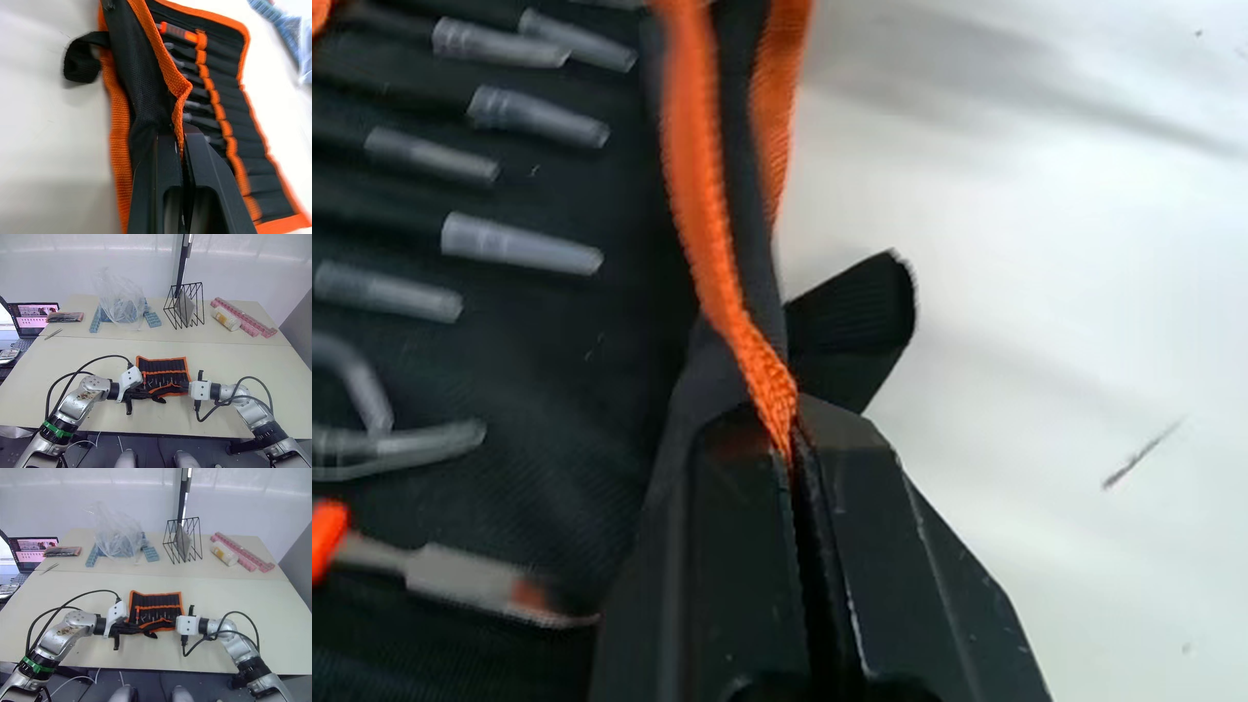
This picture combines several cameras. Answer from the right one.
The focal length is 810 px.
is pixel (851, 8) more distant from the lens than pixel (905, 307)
yes
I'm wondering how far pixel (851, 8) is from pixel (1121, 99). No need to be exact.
My estimate is 0.07 m.
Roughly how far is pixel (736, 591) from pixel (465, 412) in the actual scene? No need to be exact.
Approximately 0.08 m.
